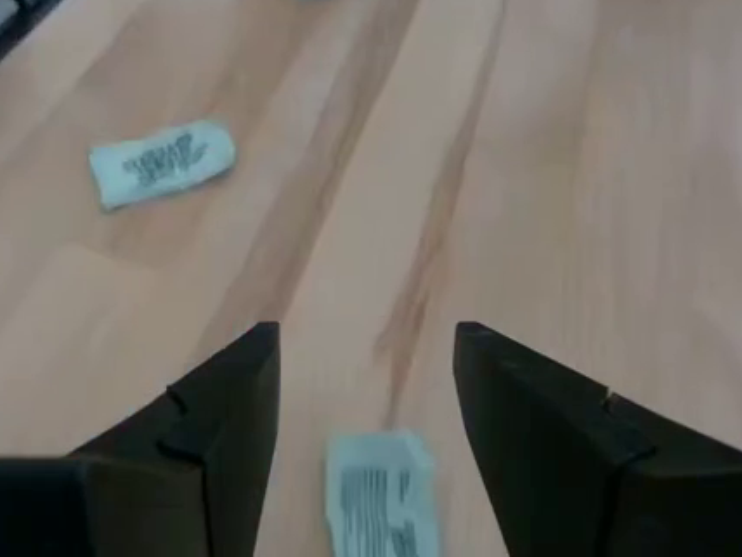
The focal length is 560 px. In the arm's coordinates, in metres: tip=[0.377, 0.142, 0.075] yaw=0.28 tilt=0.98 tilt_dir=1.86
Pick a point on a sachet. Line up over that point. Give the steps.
Sachet: at (373, 491)
Spot straight below the gripper: (349, 453)
Offset right in the picture ~ 0.006 m
Offset up in the picture ~ -0.011 m
Picture right, in the arm's axes = (cos(yaw), sin(yaw)) = (cos(0.28), sin(0.28)) = (0.961, 0.276)
Picture up, in the arm's axes = (-sin(yaw), cos(yaw)) = (-0.276, 0.961)
Move = offset right * picture right + offset up * picture up = 0.006 * (0.961, 0.276) + (-0.011) * (-0.276, 0.961) = (0.009, -0.009) m
Goal = tip + move = (0.377, 0.142) + (0.009, -0.009) = (0.386, 0.133) m
Distance to move = sqrt(0.009**2 + (-0.009)**2) = 0.013 m
Already lined up (within 0.02 m)? 0.013 < 0.02, so yes
